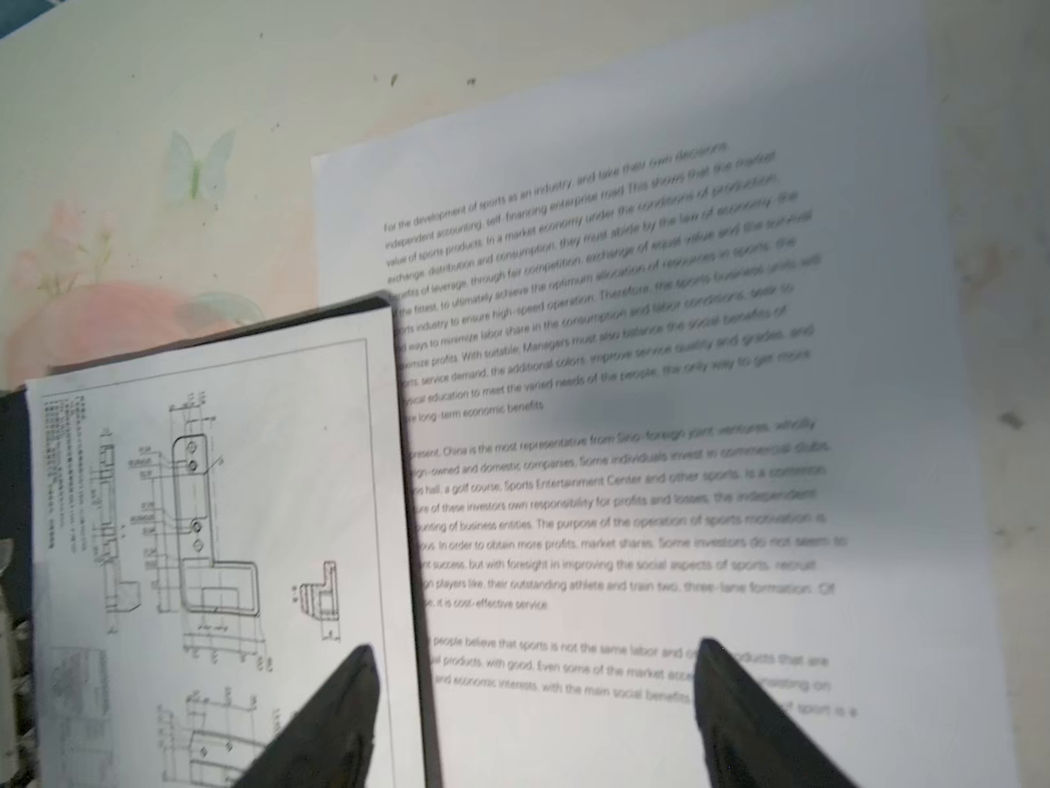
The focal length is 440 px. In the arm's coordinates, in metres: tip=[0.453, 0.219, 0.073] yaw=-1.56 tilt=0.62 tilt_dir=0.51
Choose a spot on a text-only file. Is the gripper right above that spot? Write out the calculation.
Text-only file: pixel (674, 409)
Where the gripper would land: (578, 584)
Offset right in the image ≈ 0.032 m
Offset up in the image ≈ 0.053 m
Image right, in the arm's axes = (cos(yaw), sin(yaw)) = (cos(-1.56), sin(-1.56)) = (0.011, -1.000)
Image up, in the arm's axes = (-sin(yaw), cos(yaw)) = (1.000, 0.011)
Move = offset right · image right + offset up · image up = 0.032 · (0.011, -1.000) + 0.053 · (1.000, 0.011) = (0.053, -0.031) m
Target = tip + move = (0.453, 0.219) + (0.053, -0.031) = (0.506, 0.188) m
Distance to move = √(0.053² + (-0.031)²) = 0.061 m
Lined up (within 0.02 m)? 0.061 ≥ 0.02, so no
